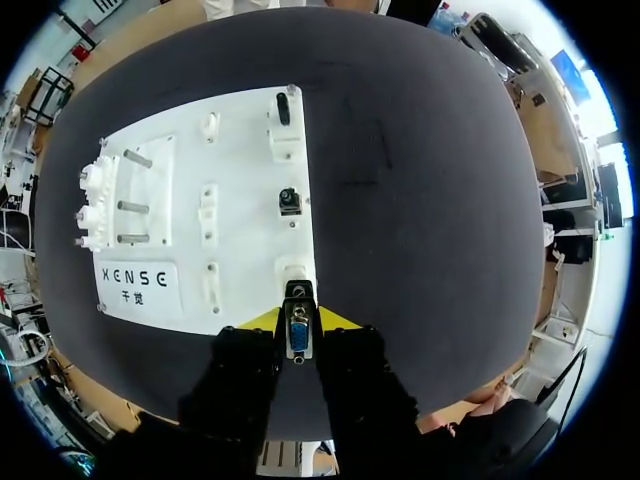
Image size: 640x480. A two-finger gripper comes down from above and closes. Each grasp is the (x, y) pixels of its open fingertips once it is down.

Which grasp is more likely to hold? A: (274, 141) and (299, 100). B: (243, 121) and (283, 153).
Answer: A

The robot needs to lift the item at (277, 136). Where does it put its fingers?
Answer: [[259, 119], [310, 116]]

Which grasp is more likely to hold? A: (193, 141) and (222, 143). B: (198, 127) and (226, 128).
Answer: B

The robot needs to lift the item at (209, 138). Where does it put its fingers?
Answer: [[197, 127], [227, 128]]

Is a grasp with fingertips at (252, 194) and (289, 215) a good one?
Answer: No

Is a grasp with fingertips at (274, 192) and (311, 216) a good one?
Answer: Yes

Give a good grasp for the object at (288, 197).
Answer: [[269, 205], [313, 204]]

